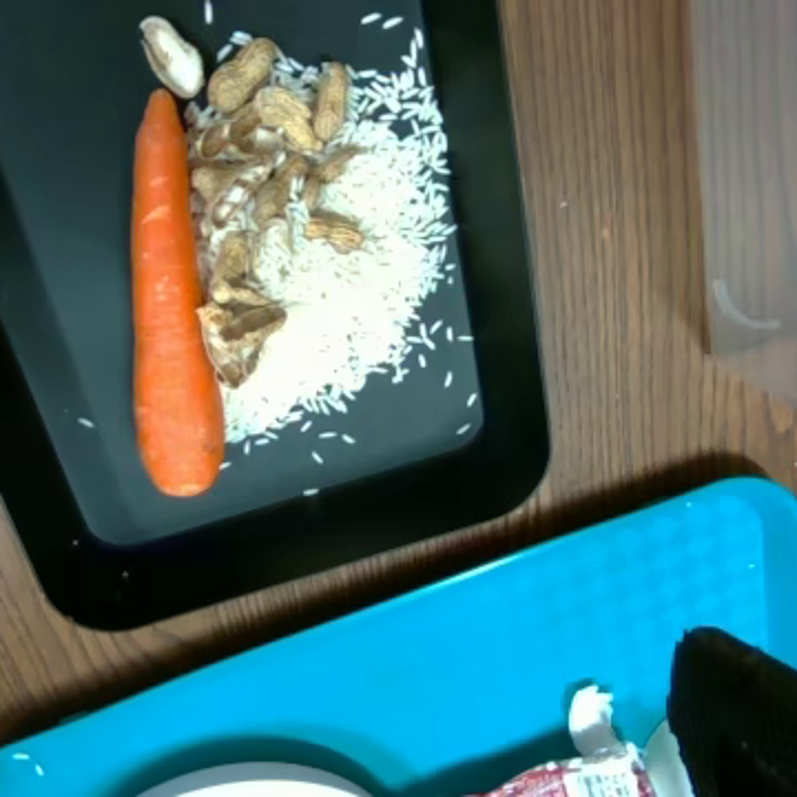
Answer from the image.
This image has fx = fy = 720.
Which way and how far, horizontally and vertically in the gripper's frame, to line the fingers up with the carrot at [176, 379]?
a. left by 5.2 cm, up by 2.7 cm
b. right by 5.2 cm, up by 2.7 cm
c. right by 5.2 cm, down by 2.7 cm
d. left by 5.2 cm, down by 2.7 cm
d. left by 5.2 cm, down by 2.7 cm

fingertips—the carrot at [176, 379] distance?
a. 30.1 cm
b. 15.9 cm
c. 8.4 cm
b. 15.9 cm

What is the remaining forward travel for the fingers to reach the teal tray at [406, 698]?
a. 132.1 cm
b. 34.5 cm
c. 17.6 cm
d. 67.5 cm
c. 17.6 cm

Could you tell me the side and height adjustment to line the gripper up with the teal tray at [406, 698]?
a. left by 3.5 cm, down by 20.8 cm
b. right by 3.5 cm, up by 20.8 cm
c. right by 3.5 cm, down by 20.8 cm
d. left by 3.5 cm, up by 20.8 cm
c. right by 3.5 cm, down by 20.8 cm

